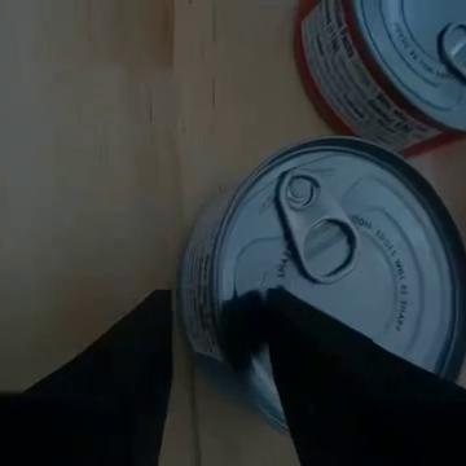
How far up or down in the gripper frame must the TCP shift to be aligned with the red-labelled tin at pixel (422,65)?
Up: 6.0 cm.
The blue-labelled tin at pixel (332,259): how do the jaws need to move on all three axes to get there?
Right: 3.1 cm, up: 0.9 cm and forward: 1.0 cm.
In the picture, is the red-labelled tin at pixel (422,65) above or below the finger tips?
Above.
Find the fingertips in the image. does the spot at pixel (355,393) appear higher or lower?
Lower.
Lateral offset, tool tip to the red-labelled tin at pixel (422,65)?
Right: 6.9 cm.
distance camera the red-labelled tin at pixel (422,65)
13.7 cm.
